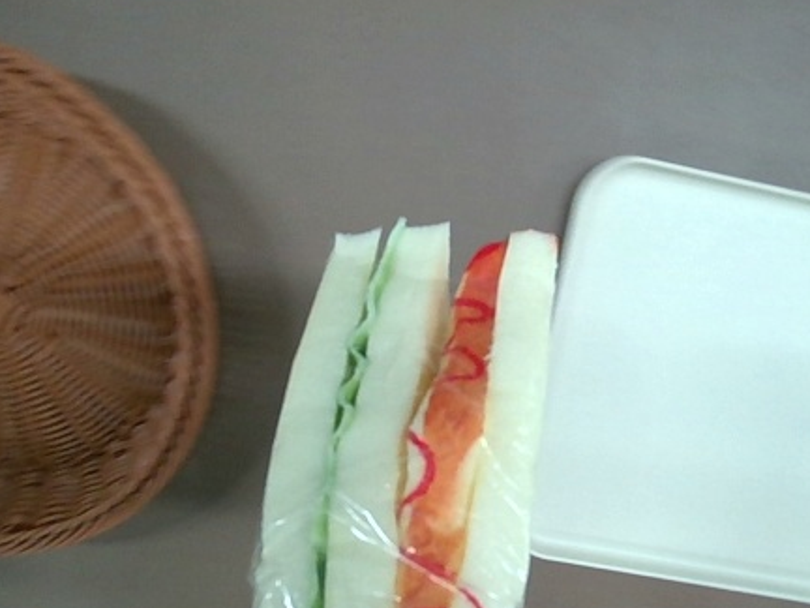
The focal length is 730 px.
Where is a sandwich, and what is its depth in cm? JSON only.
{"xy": [407, 509], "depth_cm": 12.1}
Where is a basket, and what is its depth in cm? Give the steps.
Pixel: (23, 293)
Opposite edges: (45, 64), (45, 548)
Size in the image = 548 - 64 = 484 px
Actual size ≈ 27.3 cm
Distance from the camera = focal length × actual size / size in the image = 730 × 27.3 / 484 = 41.2 cm
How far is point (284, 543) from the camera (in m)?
0.121
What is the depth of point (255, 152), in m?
0.430
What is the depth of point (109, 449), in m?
0.463
